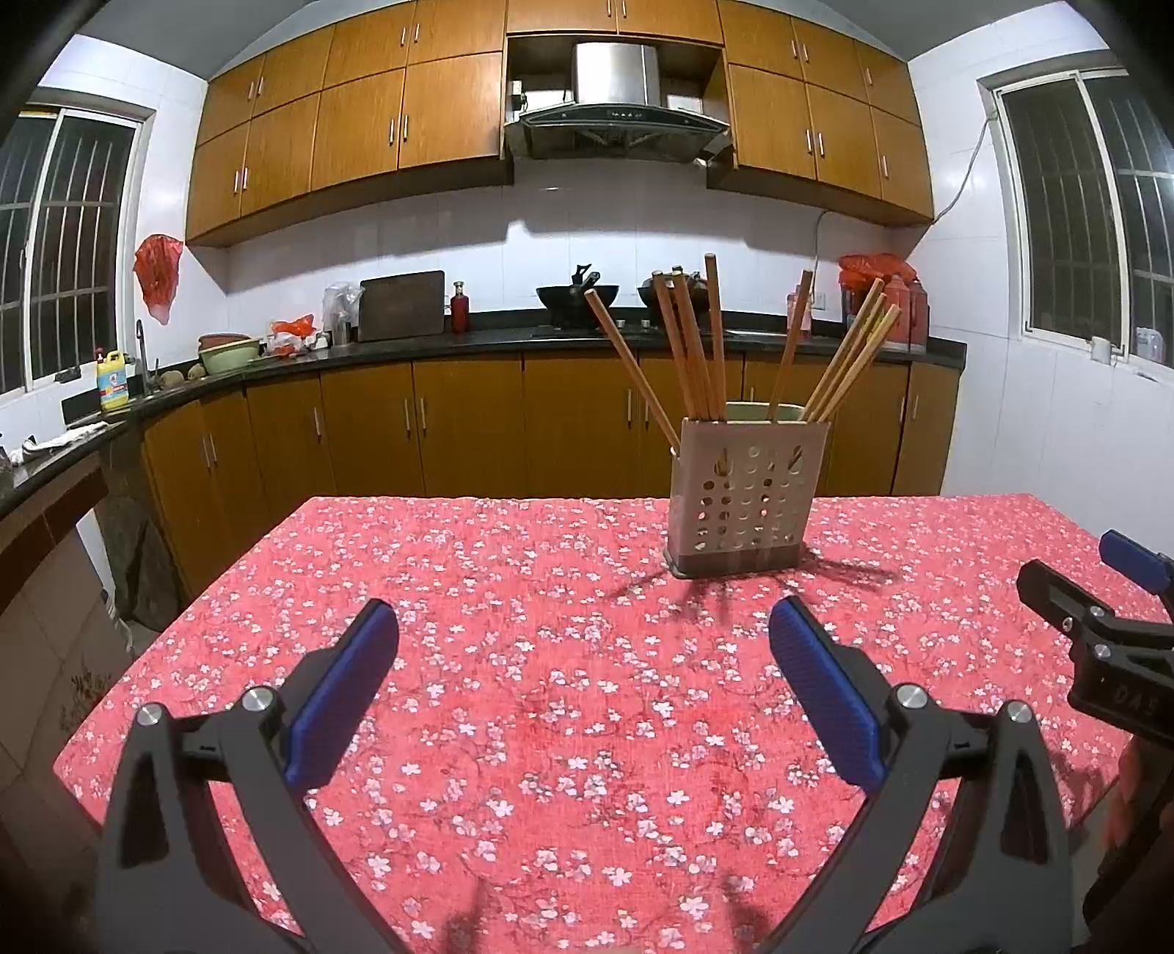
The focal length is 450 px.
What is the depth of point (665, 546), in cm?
45.2
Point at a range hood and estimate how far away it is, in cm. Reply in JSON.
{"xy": [617, 117], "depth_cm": 127.9}
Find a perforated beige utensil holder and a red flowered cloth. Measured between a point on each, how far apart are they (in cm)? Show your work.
Perforated beige utensil holder: pixel (748, 475), depth ≈ 36.2 cm
Red flowered cloth: pixel (585, 756), depth ≈ 22.1 cm
Gap in the image plane ≈ 21.1 cm
Depth gap = 36.2 - 22.1 = 14.1 cm
Distance = sqrt(gap in the image plane^2 + depth gap^2) = sqrt(21.1^2 + 14.1^2) = 25.4 cm
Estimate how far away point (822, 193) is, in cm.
155.9
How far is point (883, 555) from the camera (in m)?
0.409
